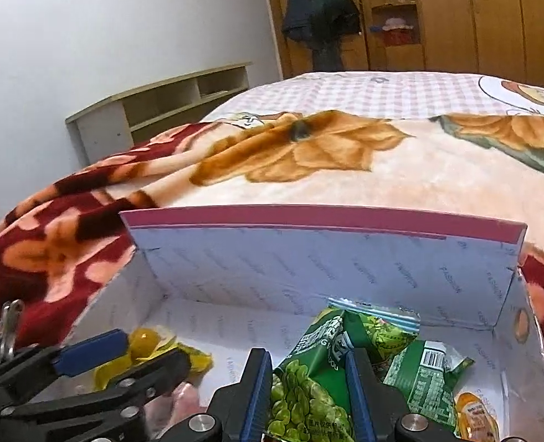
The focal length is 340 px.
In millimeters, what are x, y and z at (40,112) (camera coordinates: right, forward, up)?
(-1057, 1239, 530)

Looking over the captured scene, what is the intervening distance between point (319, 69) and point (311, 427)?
3390 mm

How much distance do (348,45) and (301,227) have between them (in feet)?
10.566

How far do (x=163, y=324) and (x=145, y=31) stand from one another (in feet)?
6.691

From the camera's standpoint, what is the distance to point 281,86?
41.26 inches

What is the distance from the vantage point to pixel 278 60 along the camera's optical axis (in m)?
3.205

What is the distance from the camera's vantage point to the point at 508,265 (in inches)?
5.88

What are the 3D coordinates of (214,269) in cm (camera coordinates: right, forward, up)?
(-4.4, 25.1, -3.6)

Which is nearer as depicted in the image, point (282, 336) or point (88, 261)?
point (282, 336)

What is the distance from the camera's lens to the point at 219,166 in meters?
0.546

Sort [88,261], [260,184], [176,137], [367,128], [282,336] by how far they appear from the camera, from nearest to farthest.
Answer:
[282,336], [88,261], [260,184], [367,128], [176,137]

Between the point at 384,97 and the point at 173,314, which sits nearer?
the point at 173,314

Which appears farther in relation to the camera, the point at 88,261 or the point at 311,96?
the point at 311,96

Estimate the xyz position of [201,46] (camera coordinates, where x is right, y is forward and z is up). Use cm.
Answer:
(-52.5, 220.1, 126.0)

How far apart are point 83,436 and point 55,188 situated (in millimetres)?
453

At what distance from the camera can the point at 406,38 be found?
94.65 inches

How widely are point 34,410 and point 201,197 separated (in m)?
0.390

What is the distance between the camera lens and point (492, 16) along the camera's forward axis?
1806 mm

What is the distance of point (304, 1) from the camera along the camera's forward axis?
268.1 cm

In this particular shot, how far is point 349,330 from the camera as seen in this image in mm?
117

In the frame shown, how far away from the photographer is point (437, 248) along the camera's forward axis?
0.166 m

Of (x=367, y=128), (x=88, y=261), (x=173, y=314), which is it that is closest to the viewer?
(x=173, y=314)

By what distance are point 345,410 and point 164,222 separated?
0.188 meters
